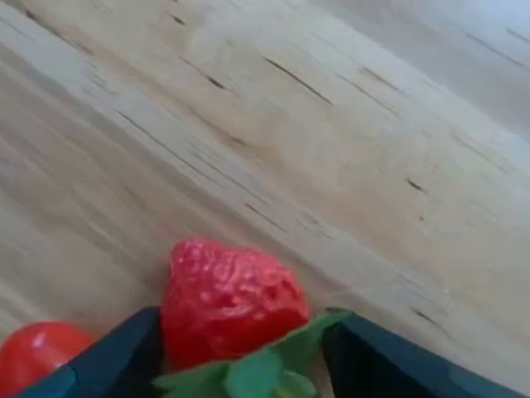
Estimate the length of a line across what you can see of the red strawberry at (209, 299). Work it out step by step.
Physical size ≈ 3.1 cm
Edges: (162, 309), (297, 281)
Size in the image = √((297 - 162)² + (309 - 281)²) = 138 px
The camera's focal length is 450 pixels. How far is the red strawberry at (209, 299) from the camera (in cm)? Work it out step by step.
Depth = focal length · physical size / size in the image = 450 · 3.1 / 138 = 10.1 cm
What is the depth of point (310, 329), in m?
0.100
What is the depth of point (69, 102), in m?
0.115
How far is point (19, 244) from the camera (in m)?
0.112
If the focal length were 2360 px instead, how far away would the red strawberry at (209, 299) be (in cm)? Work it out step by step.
Depth = focal length · physical size / size in the image = 2360 · 3.1 / 138 = 53.0 cm
